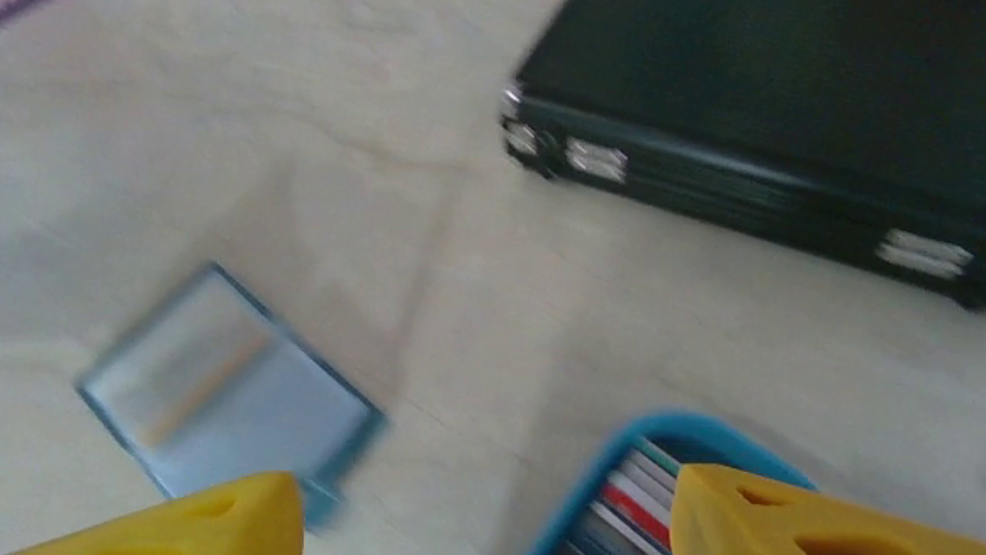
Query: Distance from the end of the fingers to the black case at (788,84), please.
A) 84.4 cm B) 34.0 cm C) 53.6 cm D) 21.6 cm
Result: B)
